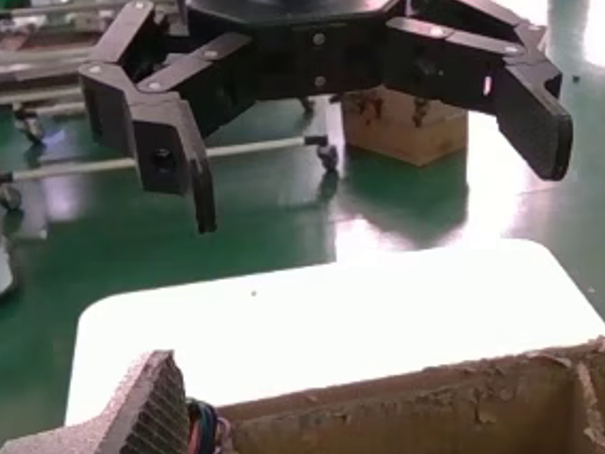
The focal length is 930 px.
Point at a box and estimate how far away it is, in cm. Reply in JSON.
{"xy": [401, 126], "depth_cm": 325.7}
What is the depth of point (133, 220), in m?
3.008
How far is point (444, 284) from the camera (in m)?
1.129
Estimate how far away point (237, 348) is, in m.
1.026
